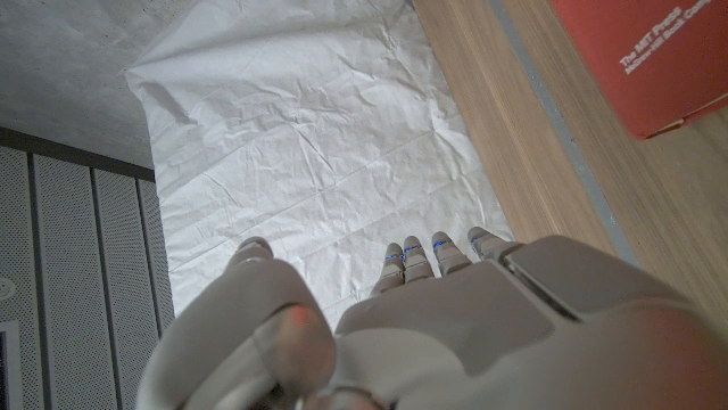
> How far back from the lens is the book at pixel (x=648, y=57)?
Approx. 12.0 cm.
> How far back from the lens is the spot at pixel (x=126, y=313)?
Approx. 116.5 cm.
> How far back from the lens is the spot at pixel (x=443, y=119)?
Approx. 55.0 cm.
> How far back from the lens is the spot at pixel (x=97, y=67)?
Approx. 90.6 cm.
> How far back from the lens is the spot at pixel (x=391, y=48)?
Approx. 58.9 cm.
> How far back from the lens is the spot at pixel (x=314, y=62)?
Approx. 64.3 cm.
